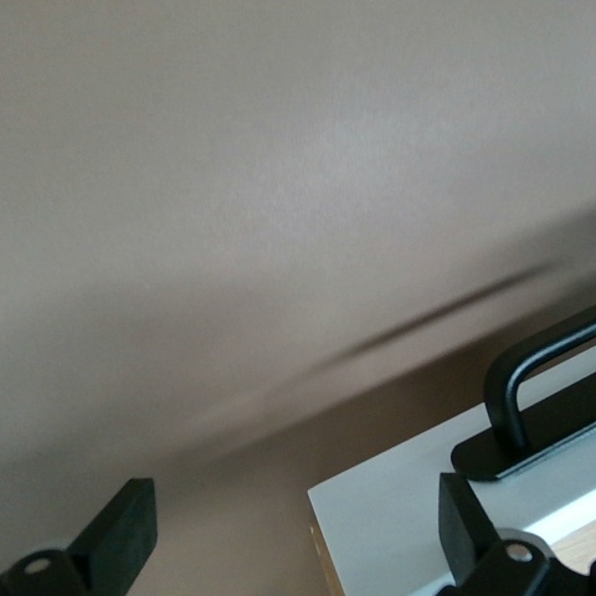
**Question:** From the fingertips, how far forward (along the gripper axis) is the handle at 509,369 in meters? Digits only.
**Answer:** 0.020

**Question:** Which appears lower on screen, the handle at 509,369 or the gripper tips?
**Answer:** the gripper tips

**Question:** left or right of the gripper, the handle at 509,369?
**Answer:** right

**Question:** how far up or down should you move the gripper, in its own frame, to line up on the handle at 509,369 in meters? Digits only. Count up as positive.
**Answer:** 0.036

